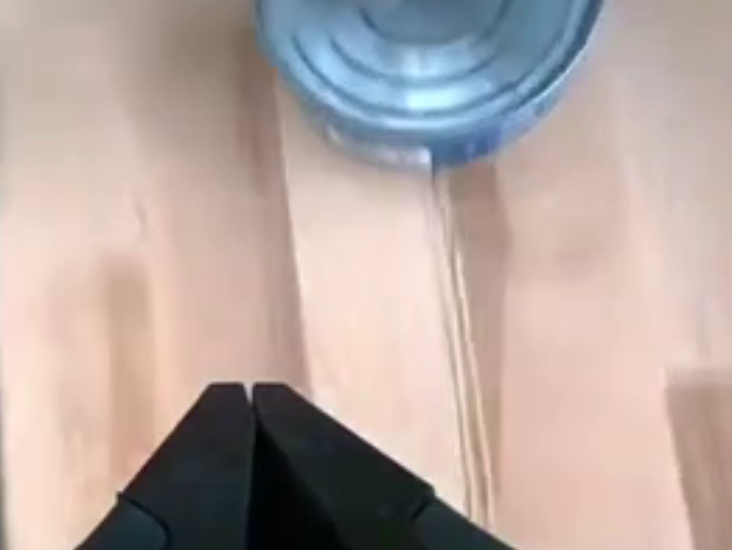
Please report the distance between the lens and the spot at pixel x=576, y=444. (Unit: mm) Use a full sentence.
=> The camera is separated from the spot at pixel x=576, y=444 by 246mm.
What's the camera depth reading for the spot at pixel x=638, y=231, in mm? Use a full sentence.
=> The range from the camera to the spot at pixel x=638, y=231 is 252mm.
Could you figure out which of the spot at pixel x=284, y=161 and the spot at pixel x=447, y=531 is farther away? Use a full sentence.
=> Between the spot at pixel x=284, y=161 and the spot at pixel x=447, y=531, the more distant from the lens is the spot at pixel x=284, y=161.
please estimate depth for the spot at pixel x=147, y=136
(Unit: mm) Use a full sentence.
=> The spot at pixel x=147, y=136 appears at a camera distance of 265mm.
